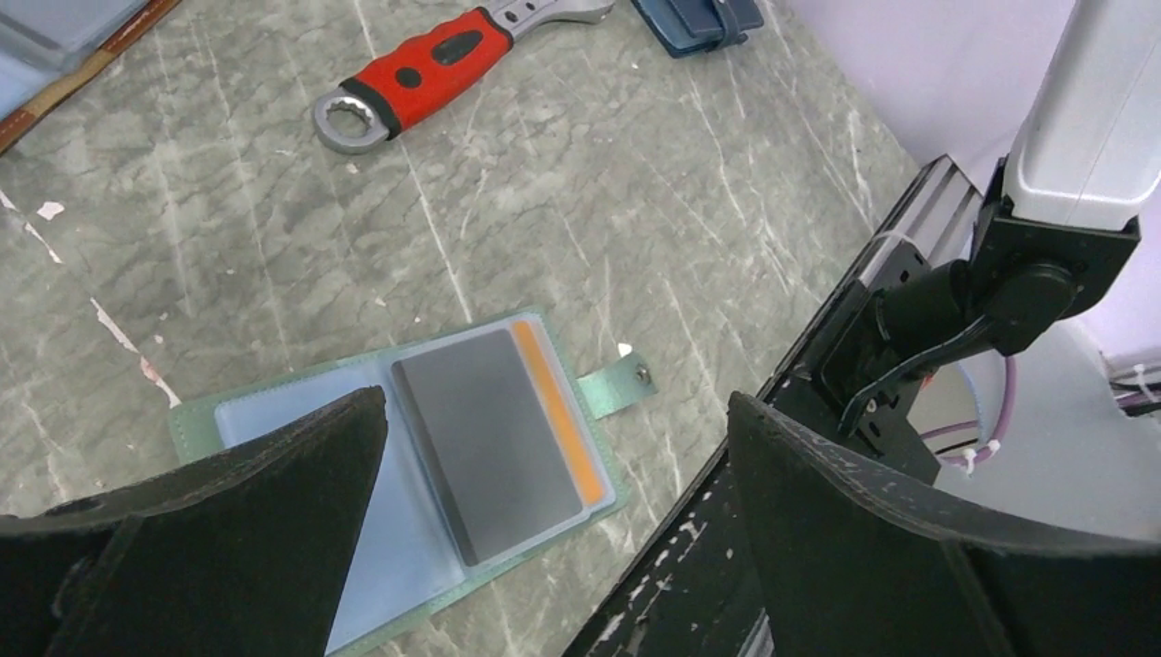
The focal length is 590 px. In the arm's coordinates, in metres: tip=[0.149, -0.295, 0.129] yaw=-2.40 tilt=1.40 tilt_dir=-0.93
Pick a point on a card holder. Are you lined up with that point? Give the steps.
Card holder: pixel (403, 535)
Where the gripper would land if it went straight down: (437, 482)
Offset right in the picture ≈ -0.009 m
Offset up in the picture ≈ -0.020 m
Picture right, in the arm's axes = (cos(yaw), sin(yaw)) = (cos(-2.40), sin(-2.40)) = (-0.737, -0.675)
Picture up, in the arm's axes = (-sin(yaw), cos(yaw)) = (0.675, -0.737)
Move = offset right × picture right + offset up × picture up = -0.009 × (-0.737, -0.675) + (-0.020) × (0.675, -0.737) = (-0.007, 0.021) m
Target = tip + move = (0.149, -0.295) + (-0.007, 0.021) = (0.142, -0.274) m
Distance to move = √((-0.007)² + 0.021²) = 0.022 m
Lined up (within 0.02 m)? 0.022 ≥ 0.02, so no
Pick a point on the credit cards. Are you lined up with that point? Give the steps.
Credit cards: pixel (486, 444)
Where the gripper would land if it went straight down: (437, 482)
Offset right in the picture ≈ 0.018 m
Offset up in the picture ≈ 0.016 m
Picture right, in the arm's axes = (cos(yaw), sin(yaw)) = (cos(-2.40), sin(-2.40)) = (-0.737, -0.675)
Picture up, in the arm's axes = (-sin(yaw), cos(yaw)) = (0.675, -0.737)
Move = offset right × picture right + offset up × picture up = 0.018 × (-0.737, -0.675) + 0.016 × (0.675, -0.737) = (-0.002, -0.024) m
Target = tip + move = (0.149, -0.295) + (-0.002, -0.024) = (0.147, -0.319) m
Distance to move = √((-0.002)² + (-0.024)²) = 0.024 m
Lined up (within 0.02 m)? 0.024 ≥ 0.02, so no
